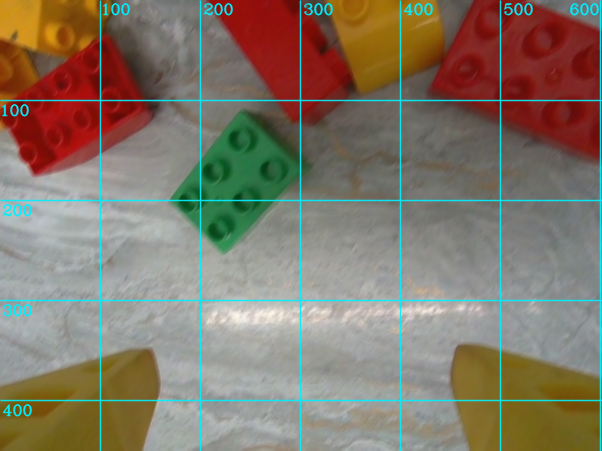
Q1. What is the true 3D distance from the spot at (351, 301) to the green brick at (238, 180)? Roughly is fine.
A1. Around 7 cm.

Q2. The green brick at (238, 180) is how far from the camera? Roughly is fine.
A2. Around 14 cm.

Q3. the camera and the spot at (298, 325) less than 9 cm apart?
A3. Nope.

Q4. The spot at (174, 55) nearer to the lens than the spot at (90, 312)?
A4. Yep.

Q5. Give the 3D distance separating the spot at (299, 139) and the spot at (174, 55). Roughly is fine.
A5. Around 6 cm.

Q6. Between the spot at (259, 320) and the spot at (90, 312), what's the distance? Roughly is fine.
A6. Around 10 cm.

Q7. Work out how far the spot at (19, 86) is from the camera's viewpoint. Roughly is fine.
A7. Around 17 cm.

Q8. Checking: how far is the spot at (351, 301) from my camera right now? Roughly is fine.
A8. Around 16 cm.

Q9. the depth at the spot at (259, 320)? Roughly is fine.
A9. Around 17 cm.

